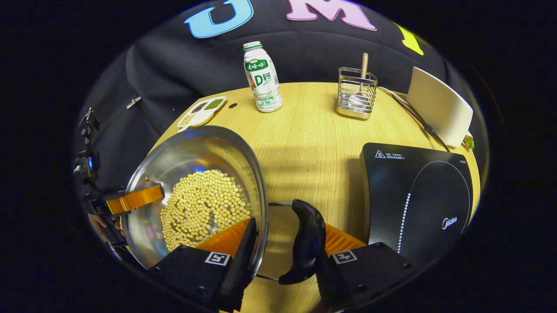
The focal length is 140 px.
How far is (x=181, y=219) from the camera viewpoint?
0.166 m

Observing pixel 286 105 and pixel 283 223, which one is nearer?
pixel 283 223

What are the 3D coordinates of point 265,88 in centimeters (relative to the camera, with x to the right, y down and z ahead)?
(-3.0, -17.6, 26.8)

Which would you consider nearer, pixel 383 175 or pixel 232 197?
pixel 383 175

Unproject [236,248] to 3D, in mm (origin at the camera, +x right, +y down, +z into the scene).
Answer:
(-30, 70, 76)

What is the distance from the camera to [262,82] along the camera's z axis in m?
0.254

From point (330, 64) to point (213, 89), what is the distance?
0.570 meters

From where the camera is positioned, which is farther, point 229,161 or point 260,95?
point 260,95

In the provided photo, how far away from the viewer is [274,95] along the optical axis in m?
0.287

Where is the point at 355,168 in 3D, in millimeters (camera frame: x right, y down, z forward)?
(111, 15, 184)

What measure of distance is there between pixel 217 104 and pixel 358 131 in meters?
0.416

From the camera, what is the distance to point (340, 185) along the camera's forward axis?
0.172m

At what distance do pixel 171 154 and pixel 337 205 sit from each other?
281mm

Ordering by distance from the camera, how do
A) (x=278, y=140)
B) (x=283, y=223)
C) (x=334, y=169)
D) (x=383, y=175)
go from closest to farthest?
(x=383, y=175)
(x=283, y=223)
(x=334, y=169)
(x=278, y=140)

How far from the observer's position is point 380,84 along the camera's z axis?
1.372 ft

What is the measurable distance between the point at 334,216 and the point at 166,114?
104.7 centimetres

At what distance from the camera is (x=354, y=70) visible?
0.766ft

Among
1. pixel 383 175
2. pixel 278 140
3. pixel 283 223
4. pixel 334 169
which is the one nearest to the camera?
pixel 383 175

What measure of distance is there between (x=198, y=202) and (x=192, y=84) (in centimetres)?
71.4

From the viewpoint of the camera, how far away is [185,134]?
0.612 feet

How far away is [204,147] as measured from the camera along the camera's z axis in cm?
19.7

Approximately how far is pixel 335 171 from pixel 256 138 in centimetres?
16.0

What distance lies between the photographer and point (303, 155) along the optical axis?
0.711ft
